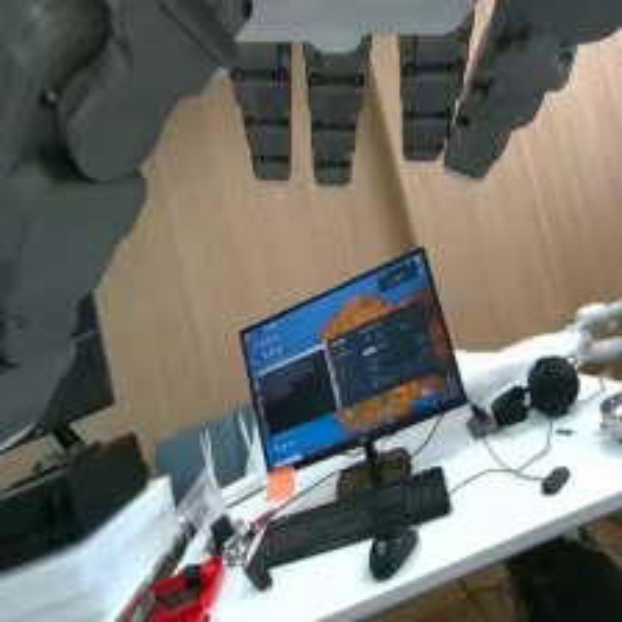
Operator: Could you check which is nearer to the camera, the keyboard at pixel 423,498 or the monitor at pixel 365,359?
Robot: The keyboard is closer.
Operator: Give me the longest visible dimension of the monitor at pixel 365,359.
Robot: Maybe 0.546 metres.
